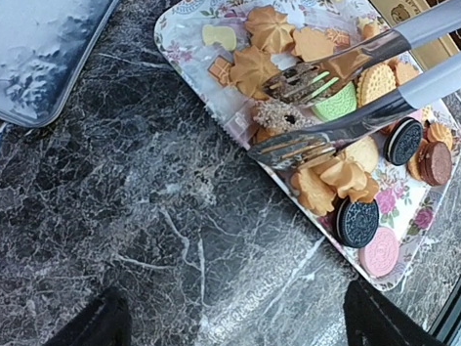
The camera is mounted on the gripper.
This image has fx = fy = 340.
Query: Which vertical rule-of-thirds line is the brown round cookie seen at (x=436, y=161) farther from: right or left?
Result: Left
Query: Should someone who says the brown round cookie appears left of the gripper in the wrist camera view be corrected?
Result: Yes
